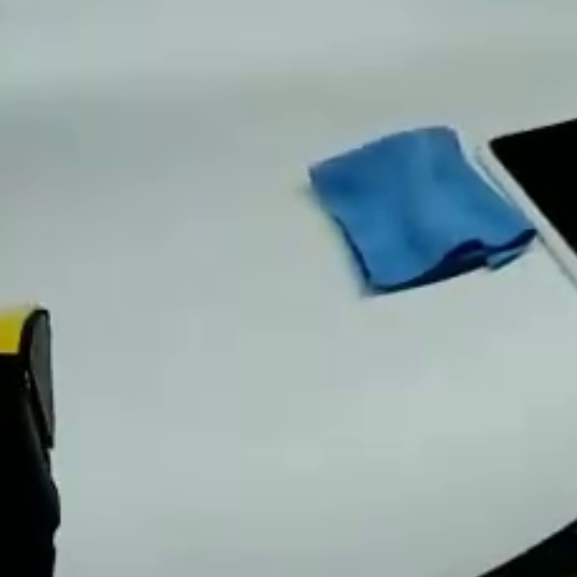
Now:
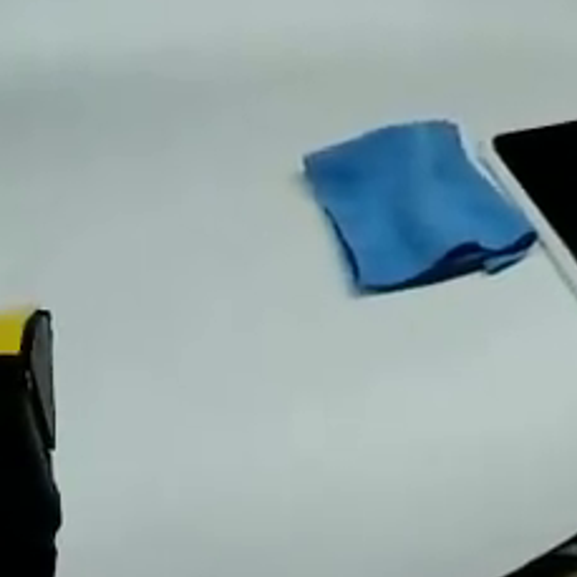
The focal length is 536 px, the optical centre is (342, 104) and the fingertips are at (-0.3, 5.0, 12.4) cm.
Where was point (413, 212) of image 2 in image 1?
[416, 215]
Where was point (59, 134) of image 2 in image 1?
[67, 158]
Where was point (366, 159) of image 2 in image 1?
[368, 168]
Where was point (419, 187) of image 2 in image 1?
[421, 191]
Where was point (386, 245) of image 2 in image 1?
[392, 248]
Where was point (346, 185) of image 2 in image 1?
[349, 193]
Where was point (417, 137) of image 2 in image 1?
[417, 144]
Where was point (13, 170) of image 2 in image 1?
[24, 193]
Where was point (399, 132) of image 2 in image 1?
[400, 140]
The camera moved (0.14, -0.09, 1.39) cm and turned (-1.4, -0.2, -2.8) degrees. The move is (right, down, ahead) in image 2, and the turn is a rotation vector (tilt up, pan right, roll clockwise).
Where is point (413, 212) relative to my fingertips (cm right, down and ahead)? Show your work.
Match in image 1: (416, 215)
Lens distortion: small
With the camera's turn undone = (416, 215) rotated by (1.4, 0.2, 2.8) degrees = (412, 205)
Parallax in y = 205 - 212 = -7 px, too small to triangulate
Depth by eye ≈ 28.4 cm
Right of the camera = (x - centre x) · depth / focal length = (413 - 342) · 28.4 / 536 = 3.8 cm
Down from the camera = (y - centre y) · depth / focal length = (212 - 104) · 28.4 / 536 = 5.7 cm
Offset = (right, down, depth) - fingertips = (3.8, 5.7, 28.4) - (-0.3, 5.0, 12.4) = (4.1, 0.7, 16.0) cm
Between the fingers? no
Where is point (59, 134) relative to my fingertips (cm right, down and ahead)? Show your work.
Match in image 1: (67, 158)
Lens distortion: too large to triangulate
Depth by eye ≈ 30.3 cm
Right of the camera ≈ -17.8 cm
Down from the camera ≈ 1.9 cm
Offset = (right, down, depth) - fingertips = (-17.8, 1.9, 30.3) - (-0.3, 5.0, 12.4) = (-17.5, -3.1, 17.9) cm
Between the fingers? no
